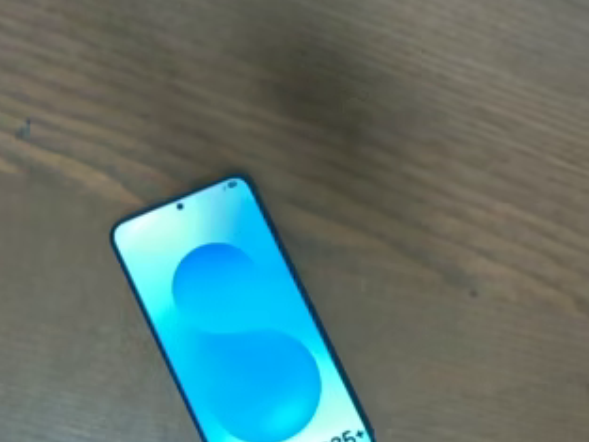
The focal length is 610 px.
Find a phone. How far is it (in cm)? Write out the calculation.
Pixel: (219, 292)
Opposite edges: (174, 376), (312, 311)
Span in the image = √((312 − 174)² + (376 − 311)²) = 153 px
Actual span ≈ 7.4 cm
Distance from the camera = focal length × actual span ÷ span in the image = 610 × 7.4 ÷ 153 = 29.5 cm
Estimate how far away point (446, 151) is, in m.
0.346
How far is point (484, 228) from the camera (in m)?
0.343
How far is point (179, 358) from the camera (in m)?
0.294
